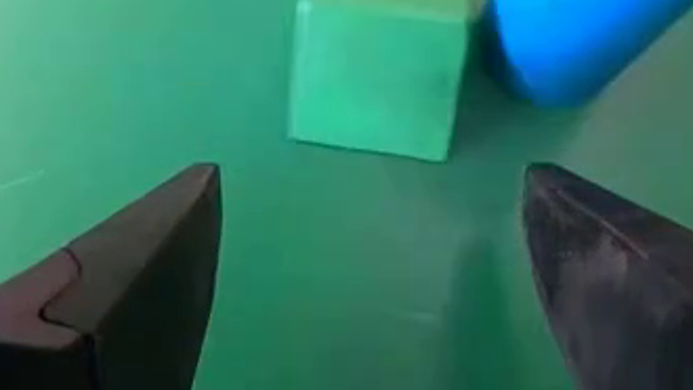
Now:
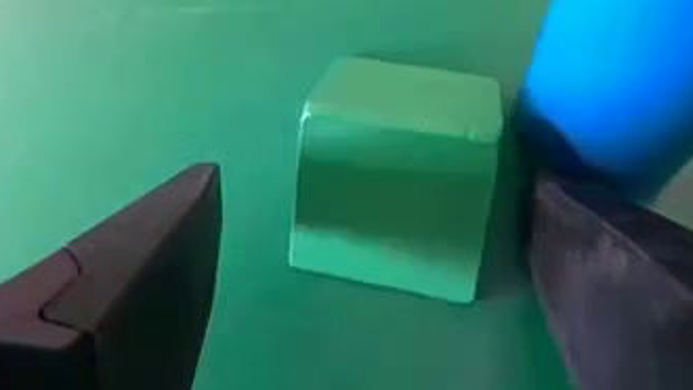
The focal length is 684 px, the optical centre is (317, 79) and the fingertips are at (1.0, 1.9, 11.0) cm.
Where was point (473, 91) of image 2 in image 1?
out of view
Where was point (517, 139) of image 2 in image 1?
[483, 37]
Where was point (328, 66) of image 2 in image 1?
out of view
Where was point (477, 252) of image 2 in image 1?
[449, 121]
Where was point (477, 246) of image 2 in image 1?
[449, 116]
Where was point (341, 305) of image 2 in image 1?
[332, 171]
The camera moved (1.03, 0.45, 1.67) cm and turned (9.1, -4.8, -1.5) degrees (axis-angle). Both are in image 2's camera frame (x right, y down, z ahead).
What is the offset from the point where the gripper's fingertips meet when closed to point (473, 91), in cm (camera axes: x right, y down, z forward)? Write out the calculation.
Match in image 1: out of view, so can't triangulate
Depth by eye: about 11.3 cm
Right of the camera = (x - centre x) * depth / focal length = (473 - 317) * 11.3 / 684 = 2.6 cm
Down from the camera = (y - centre y) * depth / focal length = (91 - 79) * 11.3 / 684 = 0.2 cm
Offset = (right, down, depth) - fingertips = (2.6, 0.2, 11.3) - (1.0, 1.9, 11.0) = (1.6, -1.7, 0.3) cm
Is that point where the fingertips would close? maybe
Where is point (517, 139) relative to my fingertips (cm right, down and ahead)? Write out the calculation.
Match in image 1: (483, 37)
Lens distortion: small
Corrected for the turn = (483, 37) rotated by (-9.1, 4.8, 1.5) degrees = (546, 152)
Parallax in x = 546 - 517 = 29 px
Pixels from centre = 546 - 317 = 229 px
Depth = (focal length * move right - pixels from centre * move ahead) / parallax = (684 * 1.03 - 229 * 1.67) / 29 = (704.52 - 382.43) / 29 = 322.09 / 29 = 11.1 cm
Right of the camera = (x - centre x) * depth / focal length = (517 - 317) * 11.1 / 684 = 3.2 cm
Down from the camera = (y - centre y) * depth / focal length = (139 - 79) * 11.1 / 684 = 1.0 cm
Offset = (right, down, depth) - fingertips = (3.2, 1.0, 11.1) - (1.0, 1.9, 11.0) = (2.2, -0.9, 0.1) cm
Is that point where the fingertips would close? maybe
